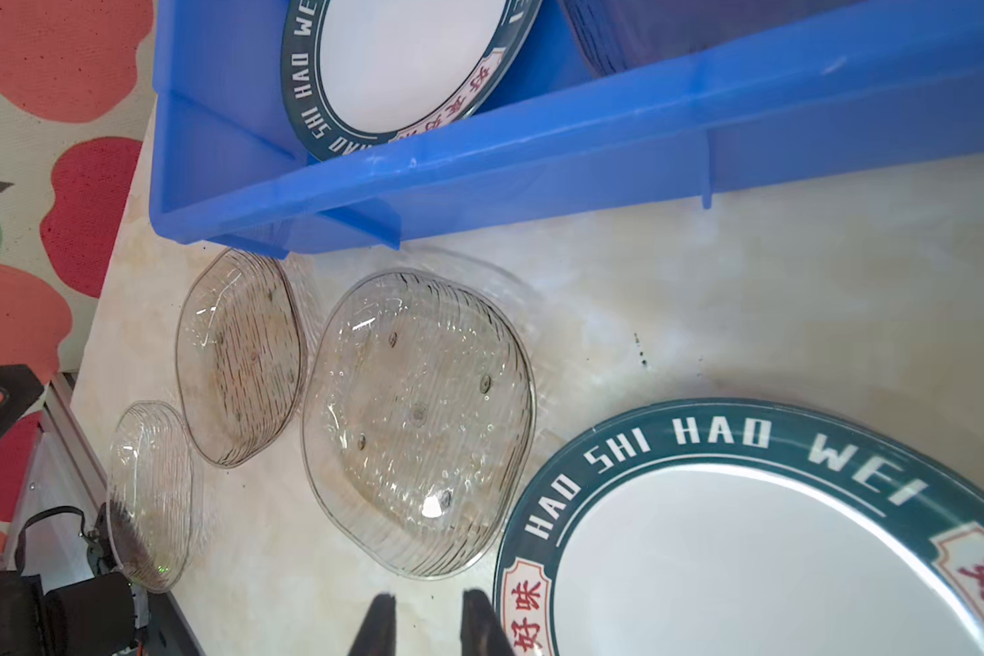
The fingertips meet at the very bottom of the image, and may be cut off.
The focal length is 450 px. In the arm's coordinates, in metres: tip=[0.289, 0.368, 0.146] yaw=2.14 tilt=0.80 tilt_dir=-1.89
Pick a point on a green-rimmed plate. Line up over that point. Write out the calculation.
Green-rimmed plate: at (751, 604)
Where the gripper would land: (573, 517)
Gap right in the image ≈ 0.062 m
Gap up in the image ≈ -0.024 m
Image right, in the arm's axes = (cos(yaw), sin(yaw)) = (cos(2.14), sin(2.14)) = (-0.539, 0.842)
Image up, in the arm's axes = (-sin(yaw), cos(yaw)) = (-0.842, -0.539)
Move = gap right × image right + gap up × image up = 0.062 × (-0.539, 0.842) + (-0.024) × (-0.842, -0.539) = (-0.013, 0.065) m
Target = tip + move = (0.289, 0.368) + (-0.013, 0.065) = (0.276, 0.433) m
Distance to move = √((-0.013)² + 0.065²) = 0.066 m
Already lined up (within 0.02 m)? 0.066 ≥ 0.02, so no
